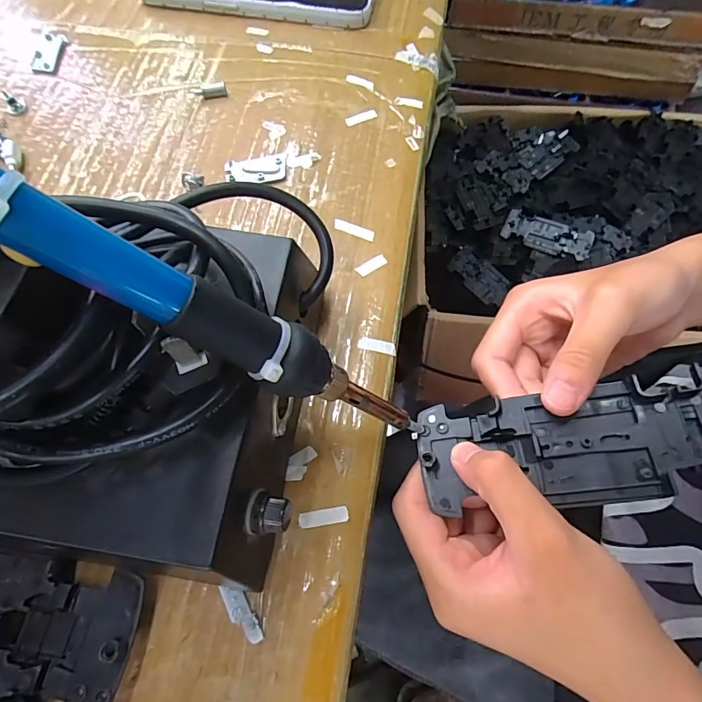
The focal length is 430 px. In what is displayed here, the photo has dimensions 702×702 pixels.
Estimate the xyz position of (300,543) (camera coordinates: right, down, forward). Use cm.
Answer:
(-2.1, 7.9, 17.9)

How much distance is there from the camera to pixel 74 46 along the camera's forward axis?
292 millimetres

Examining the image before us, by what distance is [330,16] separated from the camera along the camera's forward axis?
0.946 feet

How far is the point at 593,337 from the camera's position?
18.1 centimetres

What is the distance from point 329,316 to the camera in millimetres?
219

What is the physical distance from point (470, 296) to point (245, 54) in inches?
18.39

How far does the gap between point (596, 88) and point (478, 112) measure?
222 mm

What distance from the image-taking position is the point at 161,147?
0.257 m

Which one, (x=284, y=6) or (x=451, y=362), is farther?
(x=451, y=362)

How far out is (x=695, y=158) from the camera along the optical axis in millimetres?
749

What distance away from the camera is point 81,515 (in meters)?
0.134

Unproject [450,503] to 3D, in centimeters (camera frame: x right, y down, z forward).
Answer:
(4.1, 6.4, 18.1)

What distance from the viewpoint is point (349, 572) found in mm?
175

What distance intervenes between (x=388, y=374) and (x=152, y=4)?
314 millimetres

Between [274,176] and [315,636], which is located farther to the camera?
[274,176]

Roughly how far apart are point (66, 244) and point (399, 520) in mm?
153

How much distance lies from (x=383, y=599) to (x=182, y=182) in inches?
13.28

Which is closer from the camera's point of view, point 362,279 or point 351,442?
point 351,442

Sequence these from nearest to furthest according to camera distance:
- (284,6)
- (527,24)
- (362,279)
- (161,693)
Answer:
(161,693), (362,279), (284,6), (527,24)

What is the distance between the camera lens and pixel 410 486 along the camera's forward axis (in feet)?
0.616

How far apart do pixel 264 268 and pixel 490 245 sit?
1.965ft

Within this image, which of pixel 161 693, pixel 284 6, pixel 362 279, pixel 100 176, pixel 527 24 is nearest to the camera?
pixel 161 693

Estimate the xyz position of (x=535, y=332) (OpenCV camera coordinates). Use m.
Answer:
(0.091, -0.009, 0.213)
